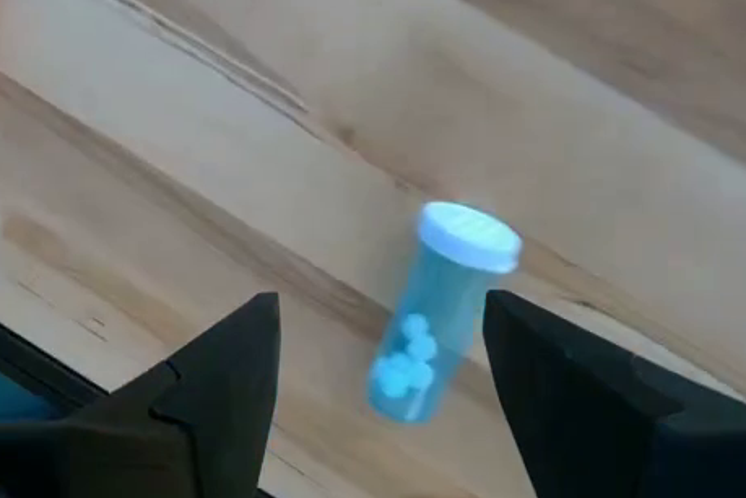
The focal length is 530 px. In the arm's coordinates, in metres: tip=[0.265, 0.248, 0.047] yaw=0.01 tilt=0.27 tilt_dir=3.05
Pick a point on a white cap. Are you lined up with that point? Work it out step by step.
White cap: pixel (465, 235)
Where the gripper would land: (417, 245)
Error right in the picture ≈ 0.013 m
Error up in the picture ≈ 0.005 m
Picture right, in the arm's axes = (cos(yaw), sin(yaw)) = (cos(0.01), sin(0.01)) = (1.000, 0.010)
Picture up, in the arm's axes = (-sin(yaw), cos(yaw)) = (-0.010, 1.000)
Move = error right × picture right + error up × picture up = 0.013 × (1.000, 0.010) + 0.005 × (-0.010, 1.000) = (0.013, 0.005) m
New position = tip + move = (0.265, 0.248) + (0.013, 0.005) = (0.278, 0.253) m
Length of the move = √(0.013² + 0.005²) = 0.014 m
Lined up (within 0.02 m)? 0.014 < 0.02, so yes
